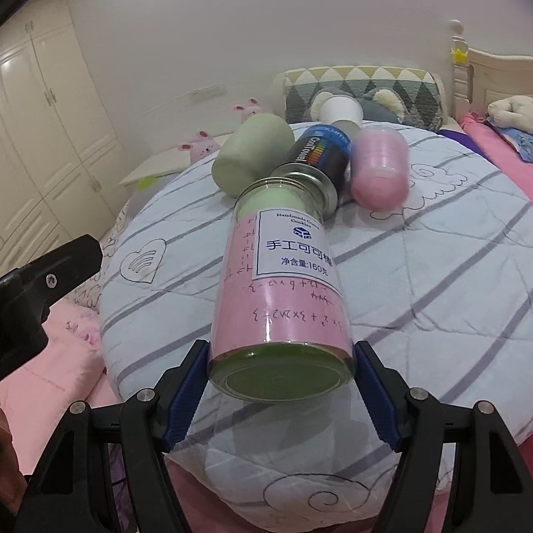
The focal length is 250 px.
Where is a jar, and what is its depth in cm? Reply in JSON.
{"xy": [281, 335], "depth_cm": 8.6}
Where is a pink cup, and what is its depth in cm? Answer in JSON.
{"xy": [379, 150], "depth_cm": 18.9}
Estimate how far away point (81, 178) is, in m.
1.261
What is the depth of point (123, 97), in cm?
114.9
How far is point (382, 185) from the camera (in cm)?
19.1
